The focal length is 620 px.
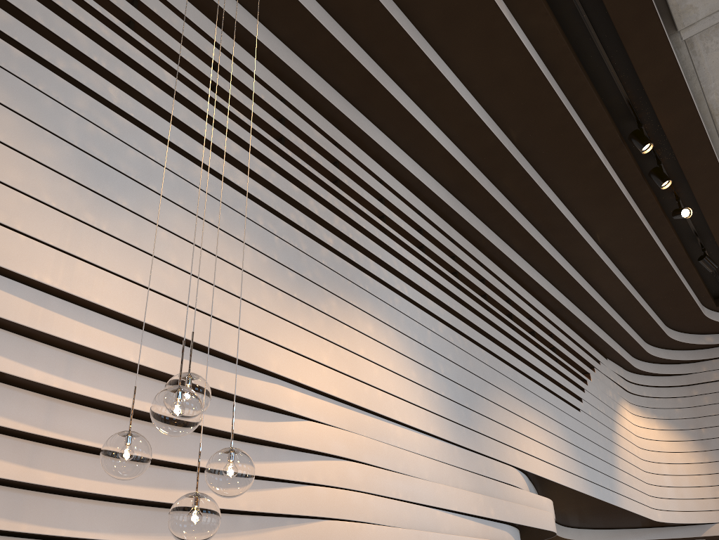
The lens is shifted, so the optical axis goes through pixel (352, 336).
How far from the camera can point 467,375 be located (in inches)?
211

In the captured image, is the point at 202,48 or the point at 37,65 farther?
the point at 202,48

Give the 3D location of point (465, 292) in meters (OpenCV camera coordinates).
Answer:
(1.10, -0.43, 5.99)

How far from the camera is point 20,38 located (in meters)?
2.73

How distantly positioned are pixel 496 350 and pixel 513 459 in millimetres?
1061

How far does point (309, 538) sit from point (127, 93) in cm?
256

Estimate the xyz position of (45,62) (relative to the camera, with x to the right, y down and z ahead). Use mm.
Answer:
(-1400, -1254, 2829)

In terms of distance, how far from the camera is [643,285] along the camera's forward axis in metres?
8.54

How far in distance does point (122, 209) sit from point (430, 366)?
2.73 m

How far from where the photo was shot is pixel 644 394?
9995 mm

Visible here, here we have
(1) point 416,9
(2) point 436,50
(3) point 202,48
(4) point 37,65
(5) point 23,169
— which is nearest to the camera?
(5) point 23,169

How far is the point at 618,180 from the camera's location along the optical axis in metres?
6.62

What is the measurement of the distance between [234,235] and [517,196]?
12.7 ft

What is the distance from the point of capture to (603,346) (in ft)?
29.8

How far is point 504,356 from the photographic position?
20.2 feet

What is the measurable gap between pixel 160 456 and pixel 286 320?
1.10 m

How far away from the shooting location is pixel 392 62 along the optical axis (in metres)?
4.85

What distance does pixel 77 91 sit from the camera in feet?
9.51

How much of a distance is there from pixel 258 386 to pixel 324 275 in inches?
40.9

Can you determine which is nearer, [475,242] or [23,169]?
[23,169]

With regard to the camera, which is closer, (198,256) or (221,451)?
(221,451)

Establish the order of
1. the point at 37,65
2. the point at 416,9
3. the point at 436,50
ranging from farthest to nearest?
the point at 436,50 > the point at 416,9 > the point at 37,65

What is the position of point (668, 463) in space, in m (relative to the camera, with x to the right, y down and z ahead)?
(4.89, 1.95, 9.59)
